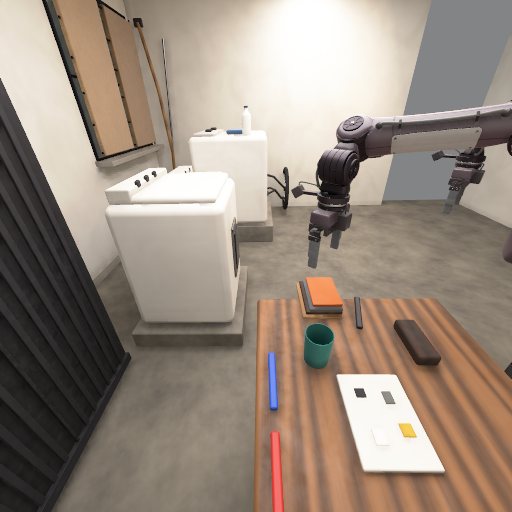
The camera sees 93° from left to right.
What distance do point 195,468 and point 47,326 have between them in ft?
2.917

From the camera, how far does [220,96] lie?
130.15 inches

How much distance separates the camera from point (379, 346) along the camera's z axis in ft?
2.124

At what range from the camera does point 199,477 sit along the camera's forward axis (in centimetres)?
106.6

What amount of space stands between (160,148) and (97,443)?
336.0cm

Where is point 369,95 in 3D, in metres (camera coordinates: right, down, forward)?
(1.531, -2.164, 3.271)

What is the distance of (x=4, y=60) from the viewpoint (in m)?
1.517

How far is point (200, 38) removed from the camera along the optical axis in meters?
3.002

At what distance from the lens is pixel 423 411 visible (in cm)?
50.6

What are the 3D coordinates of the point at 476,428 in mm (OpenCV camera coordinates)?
(434, 340, 478)

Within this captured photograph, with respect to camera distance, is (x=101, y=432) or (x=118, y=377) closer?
(x=101, y=432)

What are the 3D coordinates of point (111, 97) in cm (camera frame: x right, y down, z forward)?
(-145.7, -159.8, 244.5)

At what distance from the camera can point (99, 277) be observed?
2318 millimetres

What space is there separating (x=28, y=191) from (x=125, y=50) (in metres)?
2.802

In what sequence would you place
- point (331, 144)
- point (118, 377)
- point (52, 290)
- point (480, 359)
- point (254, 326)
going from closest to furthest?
point (480, 359) → point (52, 290) → point (118, 377) → point (254, 326) → point (331, 144)

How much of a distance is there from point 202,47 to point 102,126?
1761 millimetres

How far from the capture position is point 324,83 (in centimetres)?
321.2

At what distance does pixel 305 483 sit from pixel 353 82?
4.048 m

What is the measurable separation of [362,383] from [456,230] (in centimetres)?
354.3

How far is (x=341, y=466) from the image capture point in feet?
1.416

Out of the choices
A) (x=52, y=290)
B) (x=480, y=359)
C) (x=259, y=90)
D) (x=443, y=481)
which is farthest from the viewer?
(x=259, y=90)

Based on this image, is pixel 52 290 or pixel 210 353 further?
pixel 210 353

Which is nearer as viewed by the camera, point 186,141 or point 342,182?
point 342,182
